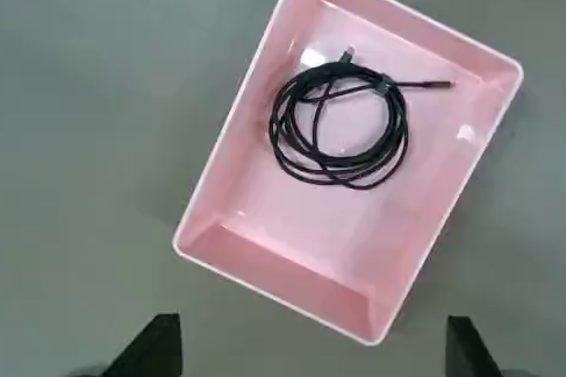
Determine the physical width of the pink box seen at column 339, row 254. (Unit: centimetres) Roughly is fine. 24 centimetres
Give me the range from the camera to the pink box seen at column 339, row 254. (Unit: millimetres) 566 millimetres
